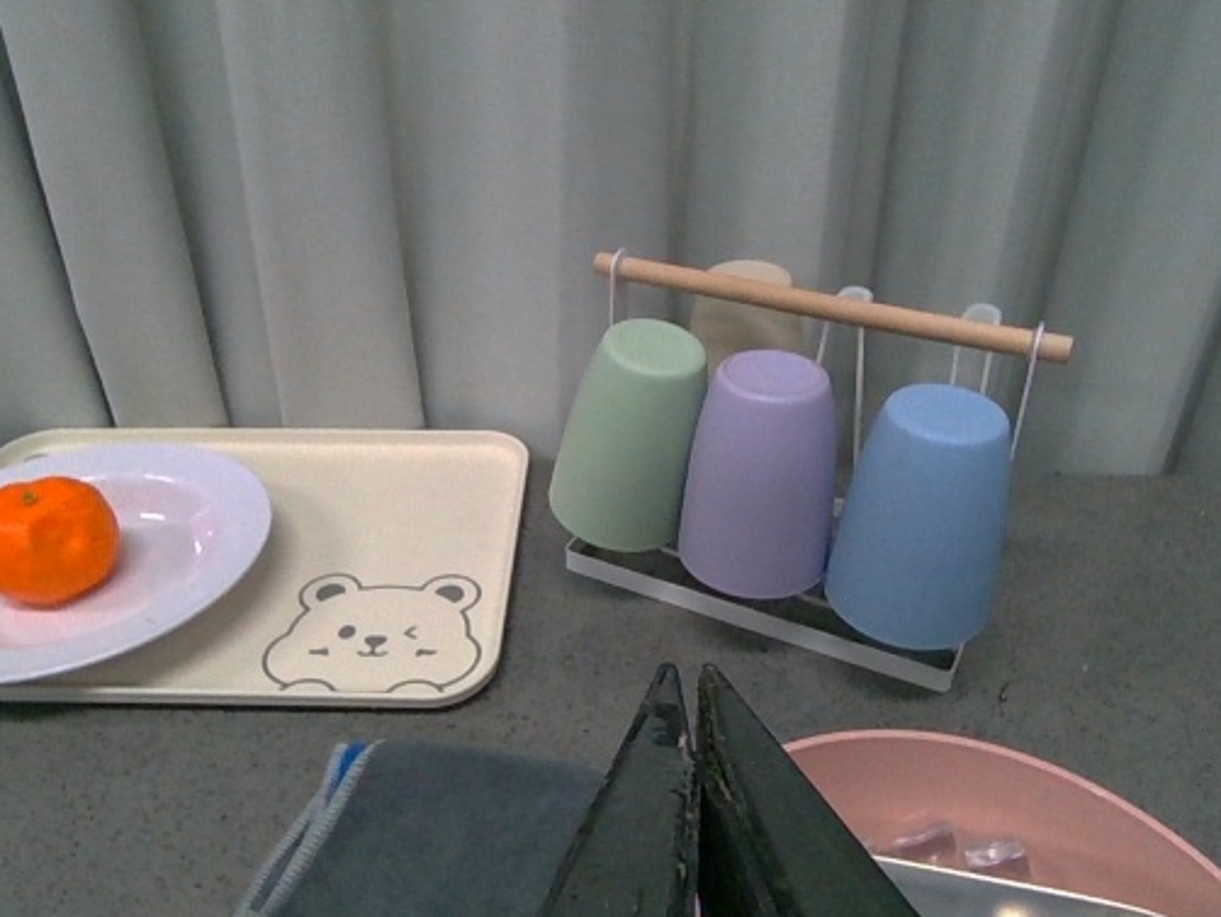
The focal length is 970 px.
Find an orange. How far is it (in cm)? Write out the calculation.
Position in the image: (42, 538)
Opposite edges: (43, 477), (43, 604)
Size in the image = 604 - 477 = 127 px
True size ~ 7.2 cm
Distance from the camera = focal length * true size / size in the image = 970 * 7.2 / 127 = 55.0 cm
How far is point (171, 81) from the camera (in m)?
0.601
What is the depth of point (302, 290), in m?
0.644
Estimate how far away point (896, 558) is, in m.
0.434
